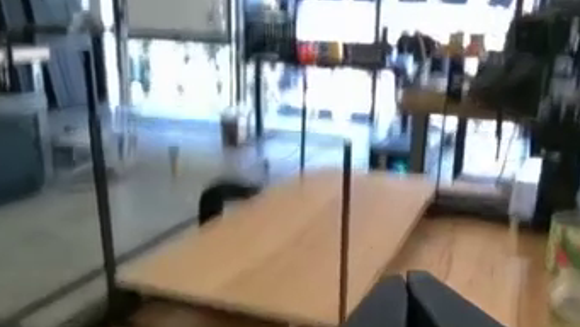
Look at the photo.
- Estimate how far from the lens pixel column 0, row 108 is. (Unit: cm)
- About 345.4 cm.
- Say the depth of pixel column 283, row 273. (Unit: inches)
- About 18.6 in.
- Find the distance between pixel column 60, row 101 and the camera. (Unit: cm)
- About 435.1 cm.
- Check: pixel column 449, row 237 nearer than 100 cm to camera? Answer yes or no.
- Yes.
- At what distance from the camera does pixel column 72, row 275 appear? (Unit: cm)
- About 254.2 cm.
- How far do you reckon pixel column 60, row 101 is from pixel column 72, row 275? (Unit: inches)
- About 85.5 in.
